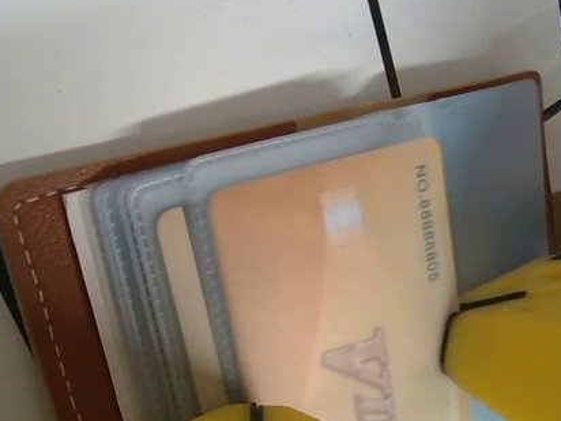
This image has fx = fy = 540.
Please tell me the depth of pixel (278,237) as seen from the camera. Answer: Around 9.5cm.
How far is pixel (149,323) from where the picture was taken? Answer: I'd say 8.3cm.
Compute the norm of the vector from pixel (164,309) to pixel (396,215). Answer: That's roughly 5.1cm.
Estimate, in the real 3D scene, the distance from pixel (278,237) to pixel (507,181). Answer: roughly 8.1cm
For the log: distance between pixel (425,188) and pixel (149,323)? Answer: Estimated: 6.3cm.
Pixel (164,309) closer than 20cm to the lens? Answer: Yes.
